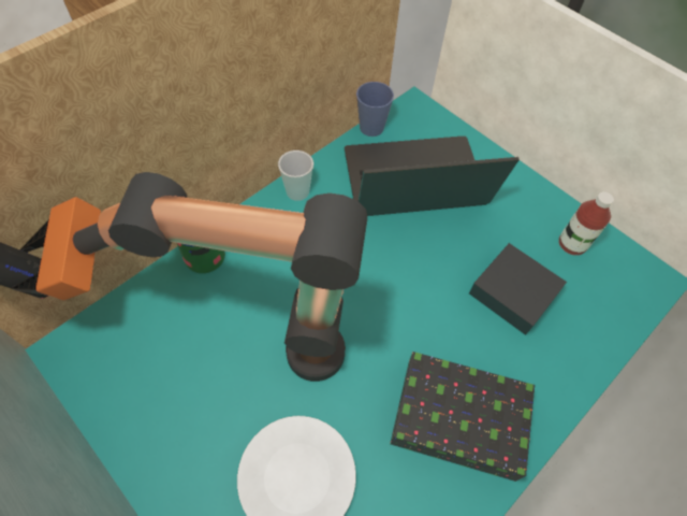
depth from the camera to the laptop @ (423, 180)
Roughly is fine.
About 1095 millimeters
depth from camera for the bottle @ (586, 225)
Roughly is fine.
About 1102 millimeters
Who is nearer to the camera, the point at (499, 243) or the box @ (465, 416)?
The box @ (465, 416)
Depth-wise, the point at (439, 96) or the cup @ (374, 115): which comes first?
The cup @ (374, 115)
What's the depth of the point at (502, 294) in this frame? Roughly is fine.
About 1078 millimeters
